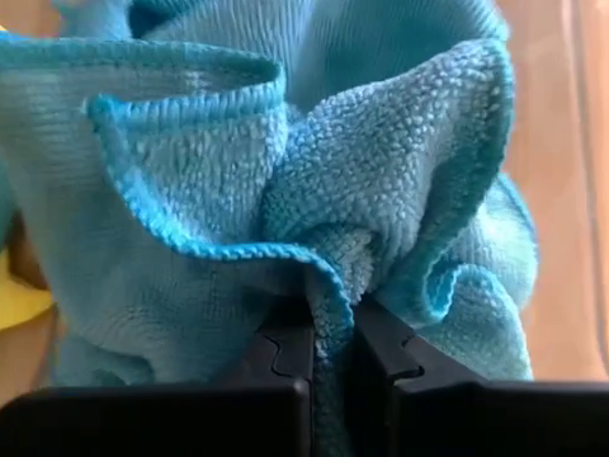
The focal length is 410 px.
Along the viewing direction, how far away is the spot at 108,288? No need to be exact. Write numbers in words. ninety-two millimetres
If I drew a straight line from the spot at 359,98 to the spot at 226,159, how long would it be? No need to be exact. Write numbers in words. thirty-two millimetres
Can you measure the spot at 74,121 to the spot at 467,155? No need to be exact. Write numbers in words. eighty millimetres
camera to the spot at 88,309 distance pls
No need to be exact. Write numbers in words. ninety-five millimetres
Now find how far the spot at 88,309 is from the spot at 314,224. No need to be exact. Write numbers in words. fifty-eight millimetres
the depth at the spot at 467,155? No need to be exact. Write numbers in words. eighty-eight millimetres
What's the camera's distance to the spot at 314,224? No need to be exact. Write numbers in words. eighty-three millimetres
